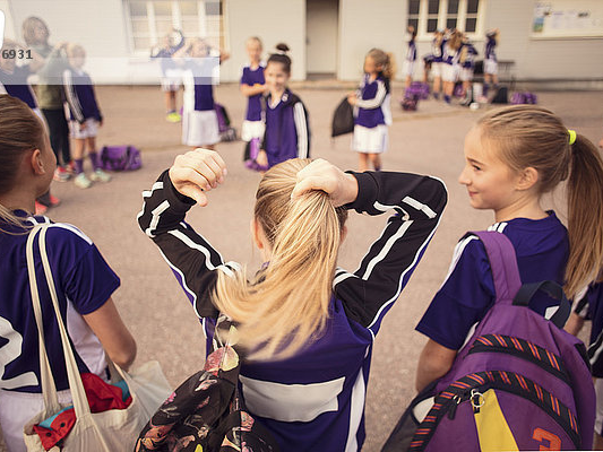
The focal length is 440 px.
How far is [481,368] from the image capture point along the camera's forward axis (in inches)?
42.8

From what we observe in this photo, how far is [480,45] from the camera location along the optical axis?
47.7 ft

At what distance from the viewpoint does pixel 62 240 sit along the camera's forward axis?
1209 millimetres

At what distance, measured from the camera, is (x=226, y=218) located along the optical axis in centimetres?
462

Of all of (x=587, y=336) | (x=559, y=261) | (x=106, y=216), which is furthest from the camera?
(x=106, y=216)

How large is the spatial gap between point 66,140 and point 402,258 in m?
5.52

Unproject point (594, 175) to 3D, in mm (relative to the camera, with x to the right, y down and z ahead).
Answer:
(1001, -172, 1523)

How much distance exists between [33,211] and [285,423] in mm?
1044

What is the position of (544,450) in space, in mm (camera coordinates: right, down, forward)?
(559, 517, 1021)

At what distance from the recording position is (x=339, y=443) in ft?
3.87

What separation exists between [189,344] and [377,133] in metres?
3.52

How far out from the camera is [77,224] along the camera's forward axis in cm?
446

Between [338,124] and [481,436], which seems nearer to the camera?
[481,436]

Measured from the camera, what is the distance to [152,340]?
112 inches

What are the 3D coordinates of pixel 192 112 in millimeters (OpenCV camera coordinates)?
(-1417, -1482, 5643)

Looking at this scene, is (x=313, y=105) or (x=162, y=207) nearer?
(x=162, y=207)

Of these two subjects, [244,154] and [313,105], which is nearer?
[244,154]

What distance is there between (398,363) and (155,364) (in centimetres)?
168

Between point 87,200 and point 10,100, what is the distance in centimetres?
405

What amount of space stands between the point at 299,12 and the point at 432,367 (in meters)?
14.9

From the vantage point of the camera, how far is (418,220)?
3.83 feet

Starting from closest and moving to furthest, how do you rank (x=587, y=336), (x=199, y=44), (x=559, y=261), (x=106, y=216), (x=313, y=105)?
(x=559, y=261) → (x=587, y=336) → (x=106, y=216) → (x=199, y=44) → (x=313, y=105)

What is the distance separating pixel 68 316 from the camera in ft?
4.20
